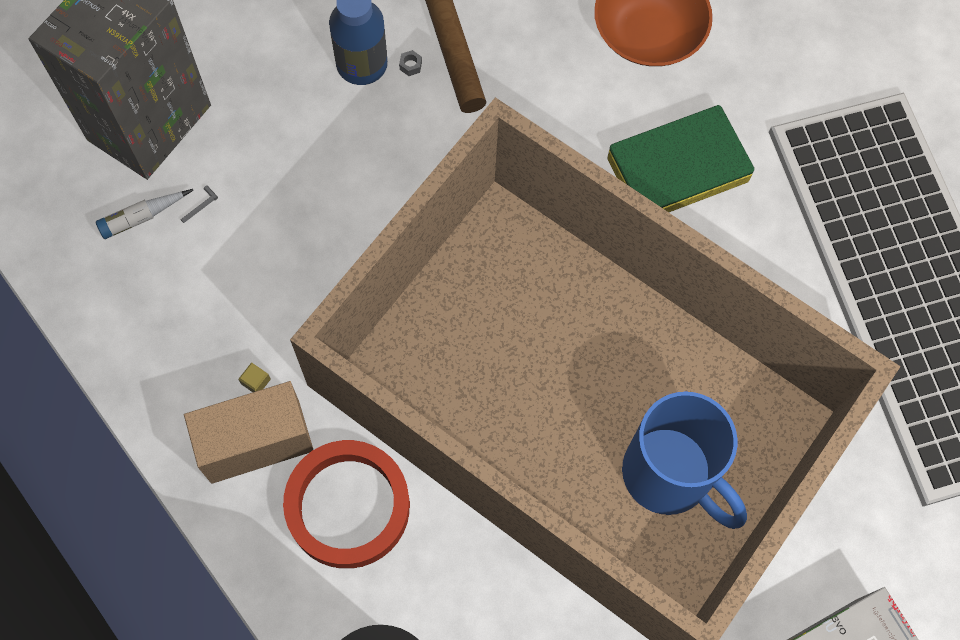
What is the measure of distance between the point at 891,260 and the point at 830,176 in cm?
9.2

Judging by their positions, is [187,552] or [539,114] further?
[187,552]

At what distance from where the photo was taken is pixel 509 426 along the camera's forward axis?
1059mm

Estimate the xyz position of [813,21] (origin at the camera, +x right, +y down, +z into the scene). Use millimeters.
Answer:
(314, -281, 1201)

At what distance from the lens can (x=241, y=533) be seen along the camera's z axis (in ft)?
3.374

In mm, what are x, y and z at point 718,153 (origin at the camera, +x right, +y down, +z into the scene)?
(211, -147, 1125)

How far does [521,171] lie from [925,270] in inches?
14.14

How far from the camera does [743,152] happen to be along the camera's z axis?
1.125 meters

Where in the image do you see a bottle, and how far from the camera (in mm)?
(358,41), 1104 mm

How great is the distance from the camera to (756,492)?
41.11 inches

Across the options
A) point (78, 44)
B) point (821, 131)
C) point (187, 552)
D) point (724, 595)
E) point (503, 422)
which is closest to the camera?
point (724, 595)

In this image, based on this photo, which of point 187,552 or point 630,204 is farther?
point 187,552

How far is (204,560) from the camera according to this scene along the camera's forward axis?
102.1cm

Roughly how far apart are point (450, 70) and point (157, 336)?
352mm

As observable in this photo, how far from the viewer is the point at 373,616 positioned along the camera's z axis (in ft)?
3.308

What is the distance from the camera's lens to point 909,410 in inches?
41.56

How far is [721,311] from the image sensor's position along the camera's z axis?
105.1 centimetres

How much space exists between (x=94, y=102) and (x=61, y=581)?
983 mm
